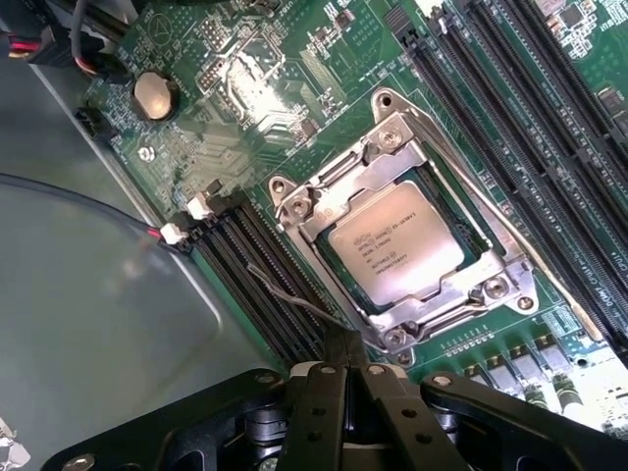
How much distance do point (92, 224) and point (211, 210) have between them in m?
0.05

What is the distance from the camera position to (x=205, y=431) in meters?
0.08

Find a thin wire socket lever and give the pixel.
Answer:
[287,295]

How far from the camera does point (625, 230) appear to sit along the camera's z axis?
130 mm

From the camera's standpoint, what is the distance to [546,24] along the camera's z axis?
0.399 feet

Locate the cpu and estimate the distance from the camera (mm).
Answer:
(394, 241), 153 mm

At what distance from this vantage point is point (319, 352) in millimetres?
186

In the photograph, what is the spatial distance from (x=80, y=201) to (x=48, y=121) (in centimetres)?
4.6

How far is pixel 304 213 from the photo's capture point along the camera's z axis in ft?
0.53

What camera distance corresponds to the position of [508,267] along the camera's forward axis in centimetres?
14.6

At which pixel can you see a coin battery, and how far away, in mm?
(154, 96), 172 mm

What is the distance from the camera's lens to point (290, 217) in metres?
0.17

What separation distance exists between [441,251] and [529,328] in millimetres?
48

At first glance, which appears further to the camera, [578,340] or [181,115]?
[181,115]

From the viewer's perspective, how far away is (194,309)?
0.18 metres

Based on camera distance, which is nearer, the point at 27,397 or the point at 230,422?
the point at 230,422

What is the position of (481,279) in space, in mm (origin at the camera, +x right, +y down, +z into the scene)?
(64, 15, 146)

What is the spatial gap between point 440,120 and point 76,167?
0.524 feet

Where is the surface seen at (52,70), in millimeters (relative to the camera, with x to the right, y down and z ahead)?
(-130, -85, 191)

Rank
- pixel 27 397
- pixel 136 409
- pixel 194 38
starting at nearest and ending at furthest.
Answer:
1. pixel 27 397
2. pixel 136 409
3. pixel 194 38
